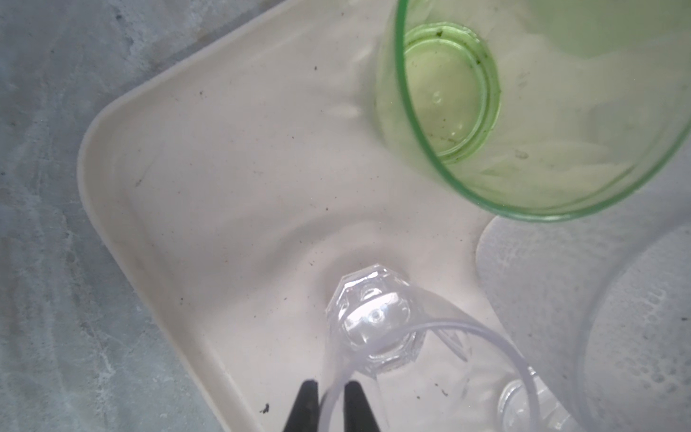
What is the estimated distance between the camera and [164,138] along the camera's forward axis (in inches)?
5.37

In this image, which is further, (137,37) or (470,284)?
(470,284)

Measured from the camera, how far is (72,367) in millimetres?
153

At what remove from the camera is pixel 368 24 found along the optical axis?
0.14m

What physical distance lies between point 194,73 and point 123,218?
6.7 cm

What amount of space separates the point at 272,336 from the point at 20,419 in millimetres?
135

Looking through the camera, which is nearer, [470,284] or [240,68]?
[240,68]

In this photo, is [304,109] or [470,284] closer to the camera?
[304,109]

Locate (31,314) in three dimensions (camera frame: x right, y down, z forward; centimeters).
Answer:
(-15.1, 4.4, 14.7)

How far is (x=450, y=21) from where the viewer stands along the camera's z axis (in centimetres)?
14.0

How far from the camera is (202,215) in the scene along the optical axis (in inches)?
5.64

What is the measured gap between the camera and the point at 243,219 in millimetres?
146

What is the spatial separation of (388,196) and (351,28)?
7.1cm

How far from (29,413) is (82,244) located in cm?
9.0

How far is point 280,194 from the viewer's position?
14.5 centimetres

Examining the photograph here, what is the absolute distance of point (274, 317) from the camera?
15.4cm

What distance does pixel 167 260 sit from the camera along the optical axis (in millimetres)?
144

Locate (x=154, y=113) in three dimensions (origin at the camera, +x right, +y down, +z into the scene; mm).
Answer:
(-82, -41, 133)

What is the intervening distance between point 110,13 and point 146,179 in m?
0.07

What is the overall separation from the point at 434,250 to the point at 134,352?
6.12 inches

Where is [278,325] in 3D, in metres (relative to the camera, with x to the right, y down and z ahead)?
(-0.033, 0.050, 0.155)
